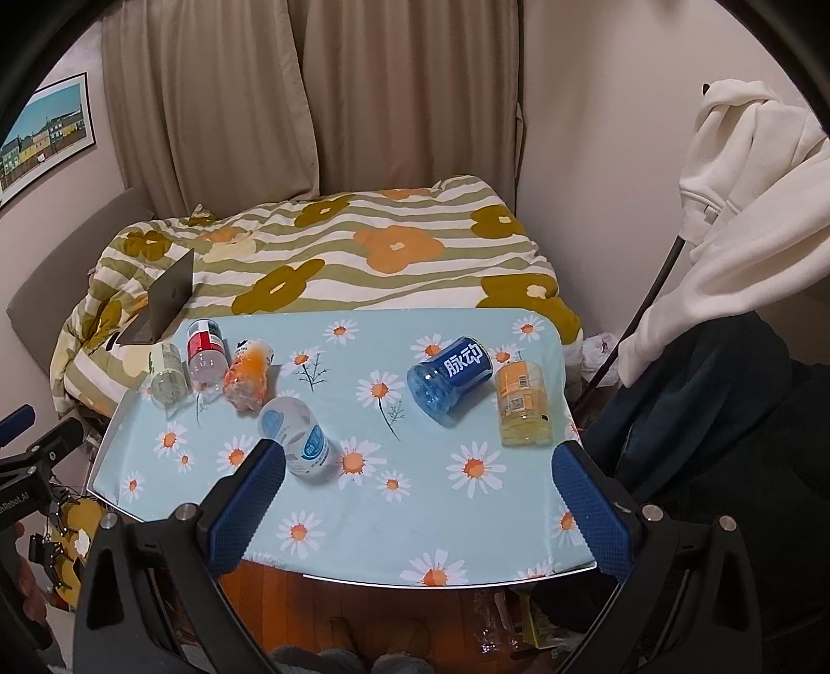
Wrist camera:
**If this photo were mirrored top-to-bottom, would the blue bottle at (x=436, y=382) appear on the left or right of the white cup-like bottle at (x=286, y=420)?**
right

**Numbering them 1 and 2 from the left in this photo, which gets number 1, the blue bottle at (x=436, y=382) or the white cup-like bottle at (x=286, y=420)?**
the white cup-like bottle

